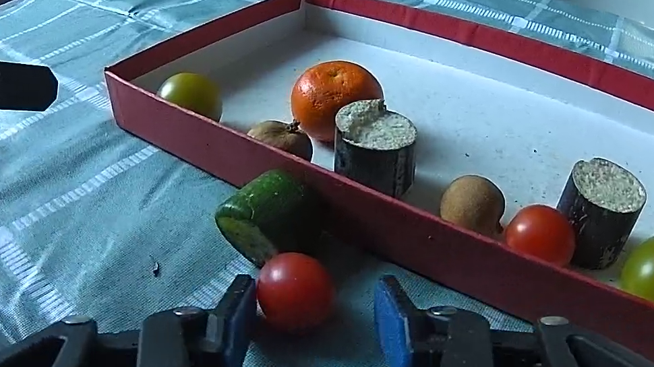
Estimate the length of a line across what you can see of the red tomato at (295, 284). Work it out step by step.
True span ≈ 2.6 cm
Opposite edges: (295, 252), (295, 332)
Span in pixels = 332 - 252 = 80 px
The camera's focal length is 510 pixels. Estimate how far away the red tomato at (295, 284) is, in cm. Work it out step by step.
Distance from the camera = focal length · true span / span in pixels = 510 · 2.6 / 80 = 16.6 cm
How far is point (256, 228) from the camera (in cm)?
17.1
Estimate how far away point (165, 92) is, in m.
0.241
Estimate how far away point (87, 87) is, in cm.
31.0
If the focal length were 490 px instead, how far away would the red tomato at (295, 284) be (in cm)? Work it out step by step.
Distance from the camera = focal length · true span / span in pixels = 490 · 2.6 / 80 = 15.9 cm
